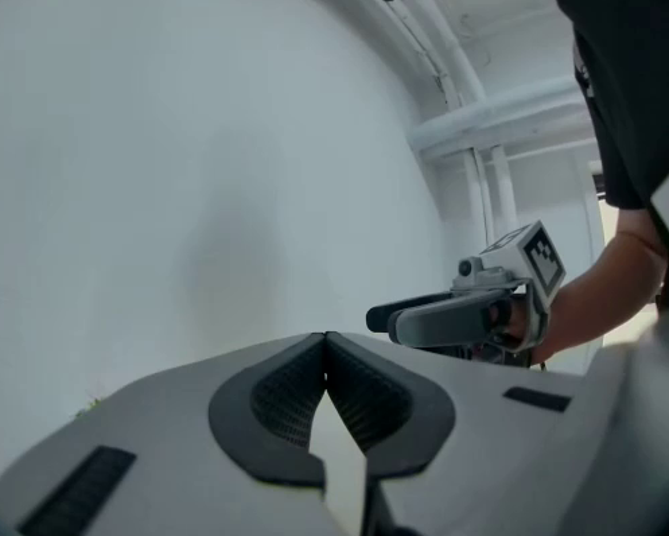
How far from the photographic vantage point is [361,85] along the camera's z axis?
81.4 centimetres

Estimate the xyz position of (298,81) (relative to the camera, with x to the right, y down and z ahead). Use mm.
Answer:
(-130, -676, 552)

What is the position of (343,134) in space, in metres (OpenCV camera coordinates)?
(0.042, -0.540, 0.714)

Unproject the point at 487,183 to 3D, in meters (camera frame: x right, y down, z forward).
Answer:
(1.048, -0.539, 1.118)

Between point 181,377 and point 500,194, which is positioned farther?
point 500,194

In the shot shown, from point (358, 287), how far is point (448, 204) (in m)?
1.258

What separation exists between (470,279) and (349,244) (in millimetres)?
544

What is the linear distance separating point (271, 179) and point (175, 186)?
0.246 metres

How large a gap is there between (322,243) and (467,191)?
144.1 centimetres

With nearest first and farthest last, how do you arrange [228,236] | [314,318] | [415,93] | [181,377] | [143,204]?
[181,377]
[143,204]
[228,236]
[314,318]
[415,93]

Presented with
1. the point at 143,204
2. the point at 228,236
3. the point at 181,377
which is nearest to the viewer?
the point at 181,377

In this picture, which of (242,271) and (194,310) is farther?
(242,271)

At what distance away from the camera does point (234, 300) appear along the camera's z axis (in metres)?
0.450

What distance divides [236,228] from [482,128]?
4.790ft

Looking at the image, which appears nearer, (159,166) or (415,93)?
(159,166)

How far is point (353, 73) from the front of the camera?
2.537ft

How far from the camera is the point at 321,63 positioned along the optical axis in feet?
2.049

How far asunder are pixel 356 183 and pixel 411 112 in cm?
108.6

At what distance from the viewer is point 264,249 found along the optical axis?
1.648 ft

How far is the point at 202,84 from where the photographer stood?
34.5 cm

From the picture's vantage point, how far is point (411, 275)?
1065 millimetres

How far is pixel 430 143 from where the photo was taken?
1.131 metres

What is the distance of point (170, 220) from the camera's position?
34.5 centimetres
